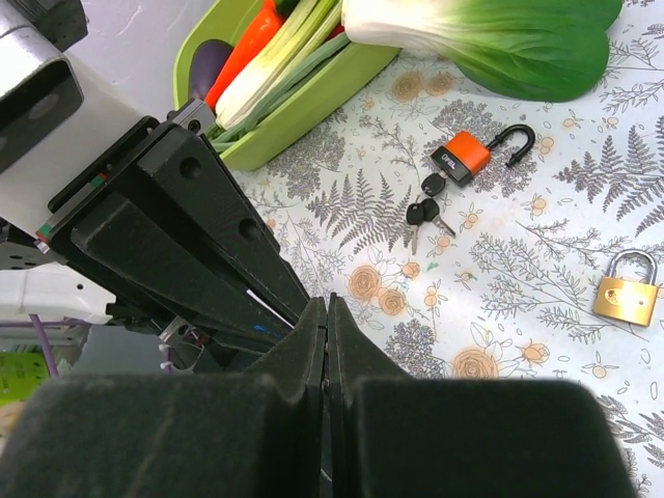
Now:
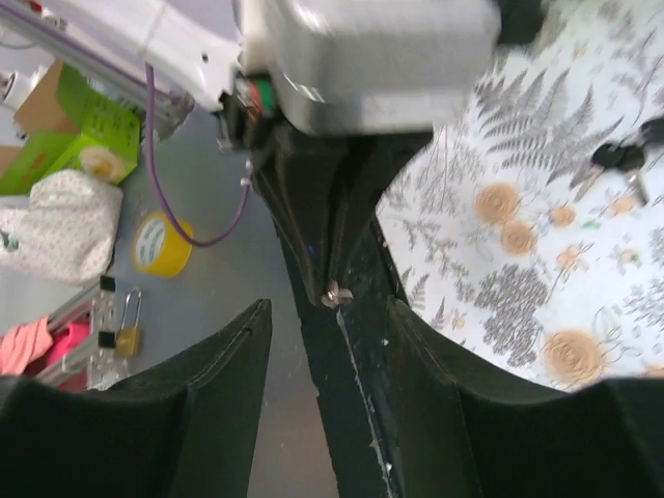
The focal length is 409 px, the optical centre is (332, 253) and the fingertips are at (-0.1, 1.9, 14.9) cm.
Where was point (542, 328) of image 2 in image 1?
[443, 360]
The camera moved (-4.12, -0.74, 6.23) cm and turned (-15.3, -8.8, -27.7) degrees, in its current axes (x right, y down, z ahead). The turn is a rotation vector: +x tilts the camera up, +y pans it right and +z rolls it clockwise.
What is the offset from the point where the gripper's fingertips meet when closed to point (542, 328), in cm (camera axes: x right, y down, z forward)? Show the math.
In image 1: (443, 360)
Lens distortion: small
With the camera's turn undone = (443, 360) rotated by (15.3, 8.8, 27.7) degrees = (466, 308)
Parallax in x = 466 - 542 = -76 px
Pixels from centre = 466 - 332 = 134 px
Depth = (focal length * move right - pixels from centre * move ahead) / parallax = (409 * (-4.12) - 134 * 6.23) / (-76) = (-1685.08 - 834.82) / (-76) = -2519.9 / (-76) = 33.2 cm
Right of the camera: about 17.2 cm
Down from the camera: about 6.1 cm
From the fingertips = (right, down, depth) - fingertips = (17.2, 6.1, 33.2) - (-0.1, 1.9, 14.9) = (17.3, 4.2, 18.3) cm
Between the fingers? no
